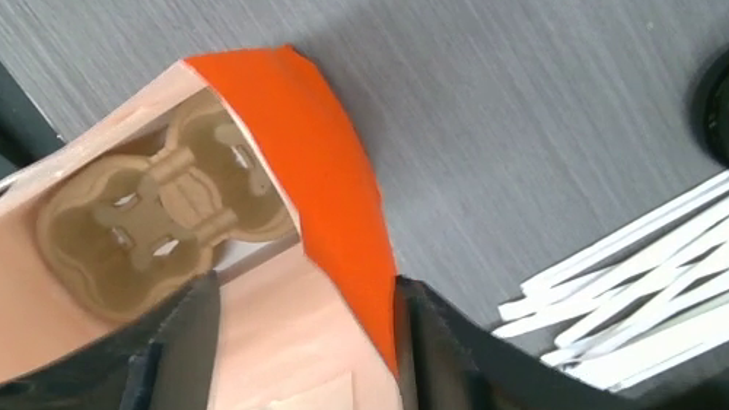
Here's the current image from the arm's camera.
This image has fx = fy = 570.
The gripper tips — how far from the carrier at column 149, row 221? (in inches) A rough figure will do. 10 inches
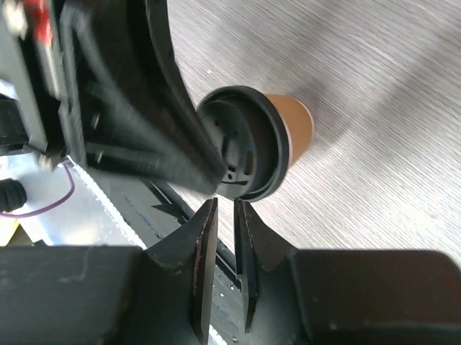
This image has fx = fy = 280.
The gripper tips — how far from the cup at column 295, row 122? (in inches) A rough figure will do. 4 inches
